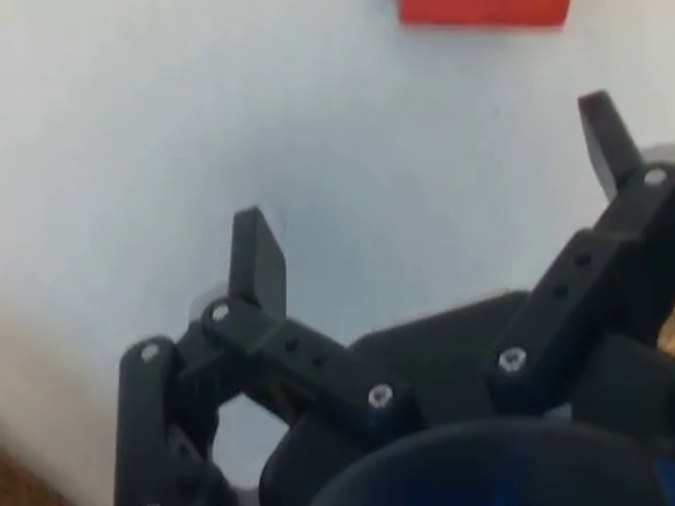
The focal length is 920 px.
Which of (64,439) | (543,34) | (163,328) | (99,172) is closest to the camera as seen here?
(543,34)

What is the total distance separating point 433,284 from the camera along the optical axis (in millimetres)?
396

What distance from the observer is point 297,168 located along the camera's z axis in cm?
36.1

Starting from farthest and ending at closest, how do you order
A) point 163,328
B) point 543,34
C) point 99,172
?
point 163,328, point 99,172, point 543,34

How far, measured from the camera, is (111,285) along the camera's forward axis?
0.394 metres

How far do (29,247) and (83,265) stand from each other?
2.2 centimetres

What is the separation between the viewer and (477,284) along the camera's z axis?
39.7 centimetres

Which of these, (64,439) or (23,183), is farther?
(64,439)

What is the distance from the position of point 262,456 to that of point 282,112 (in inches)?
7.50

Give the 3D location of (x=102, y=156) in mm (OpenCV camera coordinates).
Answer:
(-90, -37, 357)

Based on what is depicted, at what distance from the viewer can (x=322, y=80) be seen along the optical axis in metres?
0.341

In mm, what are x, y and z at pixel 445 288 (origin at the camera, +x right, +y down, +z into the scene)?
(46, 15, 398)

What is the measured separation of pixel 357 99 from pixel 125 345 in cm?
15.8

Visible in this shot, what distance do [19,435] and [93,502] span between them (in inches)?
2.32

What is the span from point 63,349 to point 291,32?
183mm

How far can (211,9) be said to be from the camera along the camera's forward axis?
32.5cm

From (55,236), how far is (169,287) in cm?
5.1

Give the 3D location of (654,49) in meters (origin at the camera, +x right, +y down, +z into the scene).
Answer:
(0.111, -0.071, 0.336)

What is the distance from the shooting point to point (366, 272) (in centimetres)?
39.2

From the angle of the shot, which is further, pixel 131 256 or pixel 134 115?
pixel 131 256

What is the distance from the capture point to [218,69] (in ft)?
1.107

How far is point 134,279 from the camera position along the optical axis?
0.392 m
